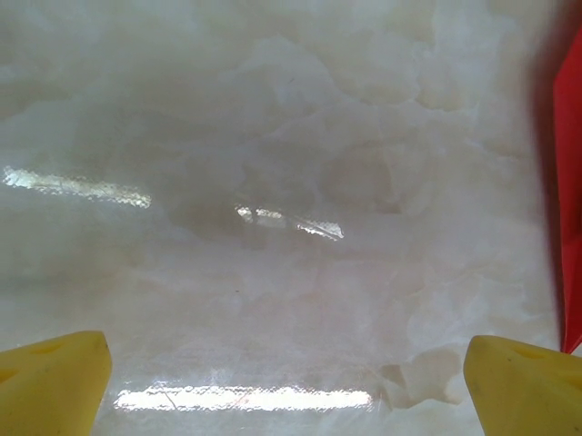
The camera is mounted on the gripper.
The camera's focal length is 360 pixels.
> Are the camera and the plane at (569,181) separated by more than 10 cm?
yep
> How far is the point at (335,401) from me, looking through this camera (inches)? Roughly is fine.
Maybe 6 in.
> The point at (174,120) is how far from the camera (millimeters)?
117 mm from the camera.
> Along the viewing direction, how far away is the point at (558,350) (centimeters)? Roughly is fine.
The point at (558,350) sits about 17 cm away.
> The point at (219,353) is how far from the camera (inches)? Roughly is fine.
Roughly 5 in.
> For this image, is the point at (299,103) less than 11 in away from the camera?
yep
